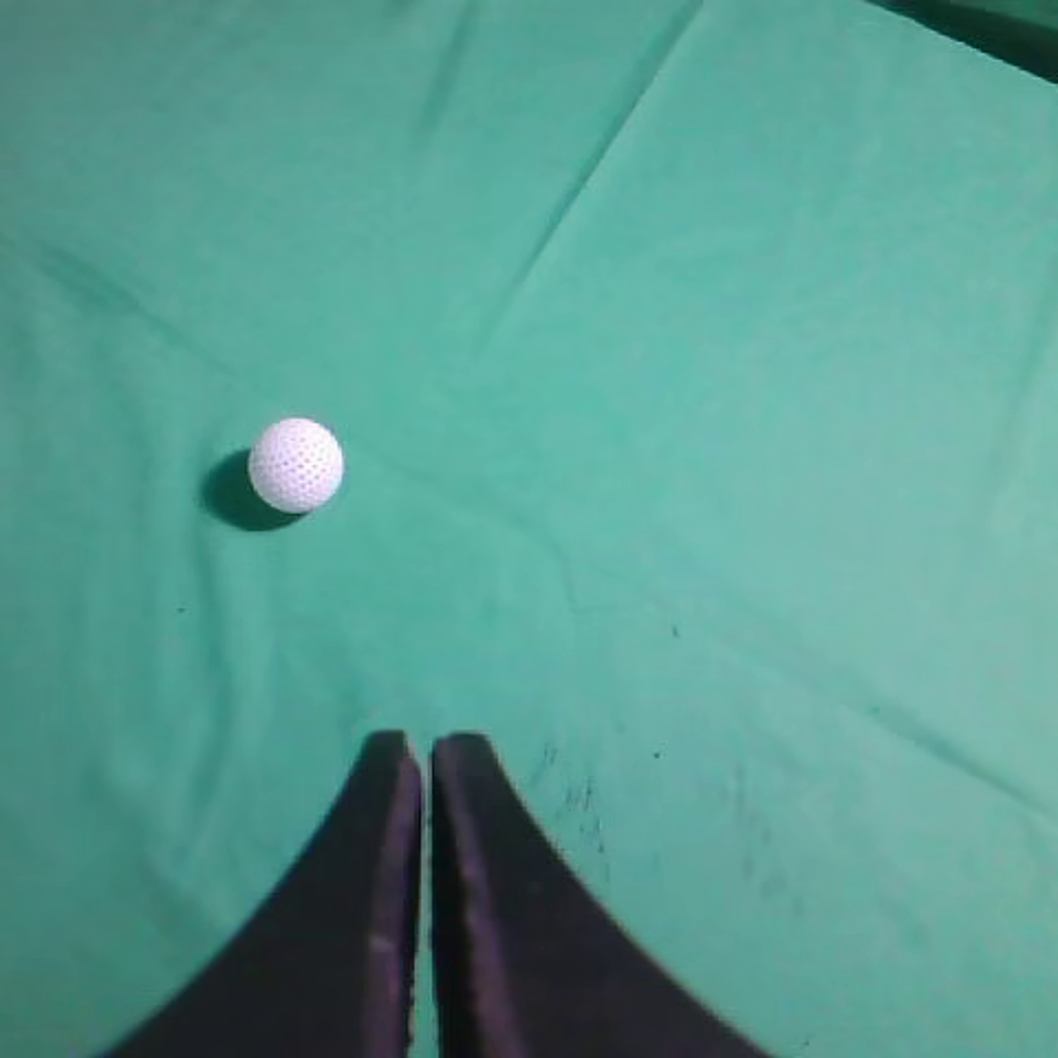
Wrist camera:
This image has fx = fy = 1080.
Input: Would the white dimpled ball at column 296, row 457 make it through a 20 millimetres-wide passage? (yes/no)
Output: No
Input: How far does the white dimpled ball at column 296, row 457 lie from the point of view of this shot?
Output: About 453 millimetres
